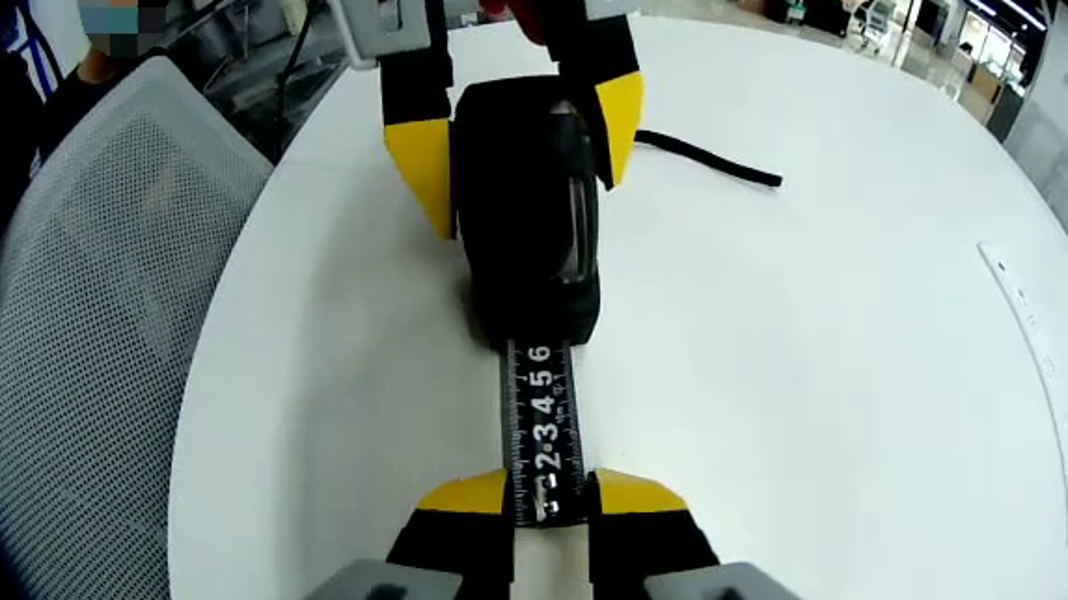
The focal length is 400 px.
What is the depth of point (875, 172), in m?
0.23
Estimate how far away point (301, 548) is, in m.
0.10
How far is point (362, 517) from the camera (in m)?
0.11
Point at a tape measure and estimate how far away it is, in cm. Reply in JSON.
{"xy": [539, 409], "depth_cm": 12.6}
